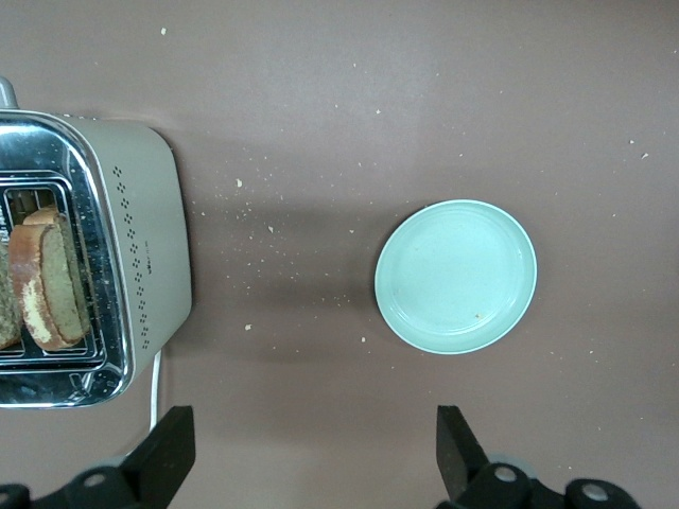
Measured from the fingertips, the bread slice located at <44, 265> is 24cm away.
The blue plate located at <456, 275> lies to the gripper's right.
For a straight-on approach to the toaster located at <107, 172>, shift the end effector 18cm left and 12cm up.
The axial distance from the jaws to the blue plate is 36cm.
